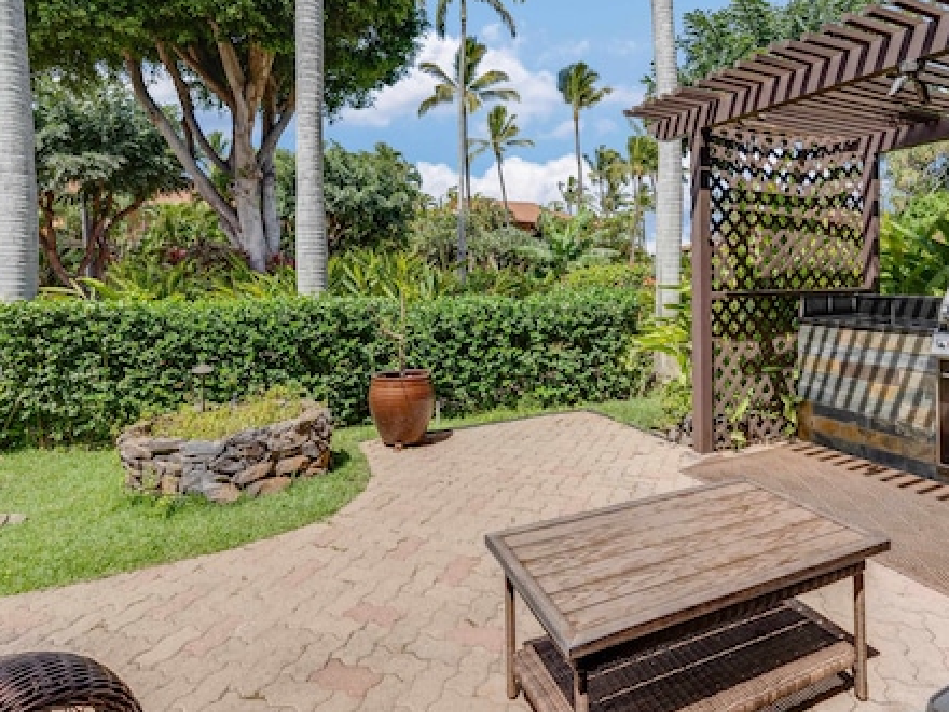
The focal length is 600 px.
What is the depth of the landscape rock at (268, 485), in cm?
460.2
